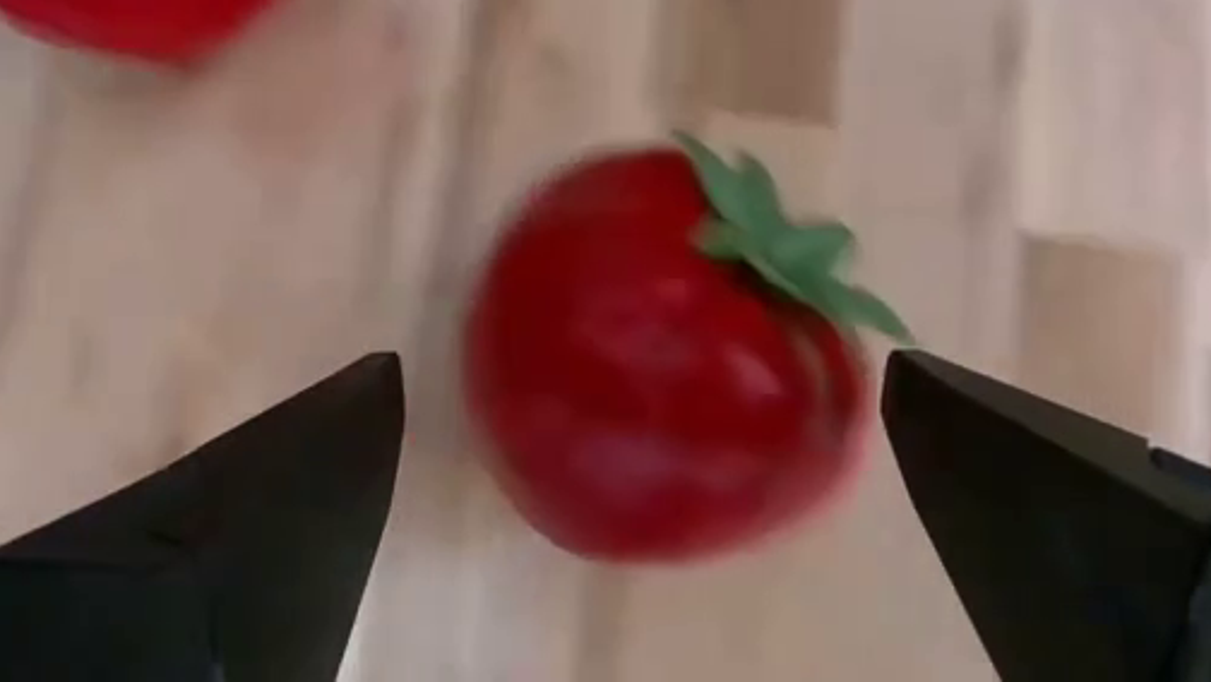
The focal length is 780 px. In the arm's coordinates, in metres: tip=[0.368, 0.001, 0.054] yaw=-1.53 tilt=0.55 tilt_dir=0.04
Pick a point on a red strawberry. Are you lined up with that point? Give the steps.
Red strawberry: at (661, 387)
Going straight down, the gripper lands at: (660, 384)
Error right in the picture ≈ 0.001 m
Error up in the picture ≈ 0.000 m
Picture right, in the arm's axes = (cos(yaw), sin(yaw)) = (cos(-1.53), sin(-1.53)) = (0.041, -0.999)
Picture up, in the arm's axes = (-sin(yaw), cos(yaw)) = (0.999, 0.041)
Move = error right × picture right + error up × picture up = 0.001 × (0.041, -0.999) + 0.000 × (0.999, 0.041) = (0.000, -0.001) m
Target = tip + move = (0.368, 0.001) + (0.000, -0.001) = (0.368, 0.000) m
Distance to move = √(0.000² + (-0.001)²) = 0.001 m
Lined up (within 0.02 m)? 0.001 < 0.02, so yes
